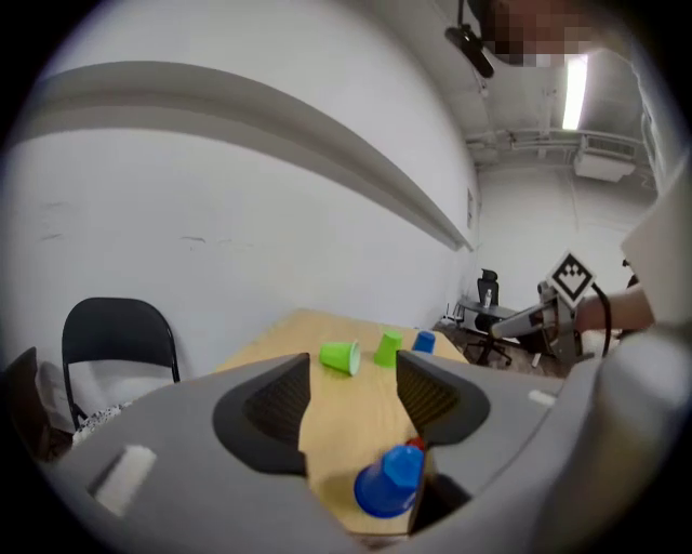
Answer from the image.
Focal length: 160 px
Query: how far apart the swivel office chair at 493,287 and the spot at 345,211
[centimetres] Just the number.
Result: 228.8
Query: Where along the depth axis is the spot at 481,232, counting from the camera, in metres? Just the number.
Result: 2.352
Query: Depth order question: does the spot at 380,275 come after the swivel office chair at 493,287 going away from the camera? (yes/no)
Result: no
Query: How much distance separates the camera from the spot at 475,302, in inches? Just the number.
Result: 60.0
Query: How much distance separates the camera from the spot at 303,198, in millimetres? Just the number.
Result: 609
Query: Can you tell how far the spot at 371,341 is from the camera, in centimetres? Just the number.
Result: 47.5
